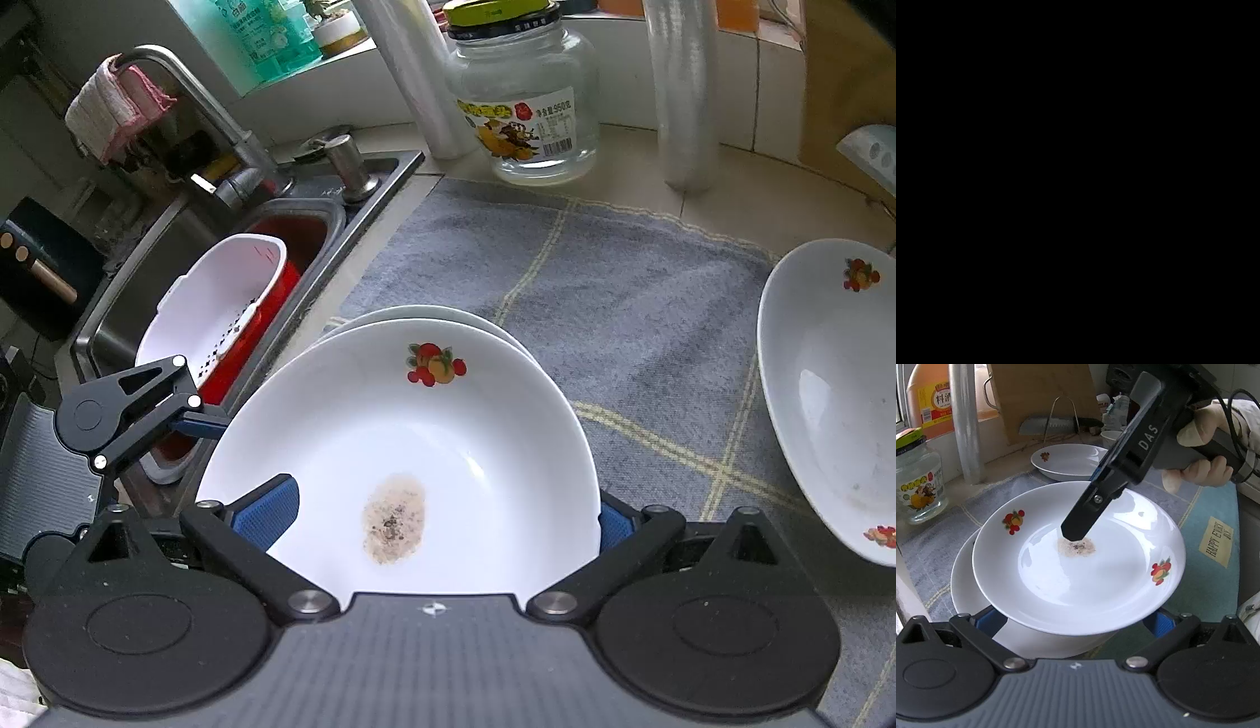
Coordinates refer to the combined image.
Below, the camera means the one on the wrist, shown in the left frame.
The sink at 124,313 to the grey checked mat at 617,313, how far?
Answer:
33 inches
So how far is the colander at 208,303 from the jar at 527,95?
Answer:
17 inches
Does the jar at 527,95 lie beyond 20 inches of the camera? (Y/N)
Answer:
N
How far from the point at 607,513 is the point at 291,289?
Answer:
13 inches
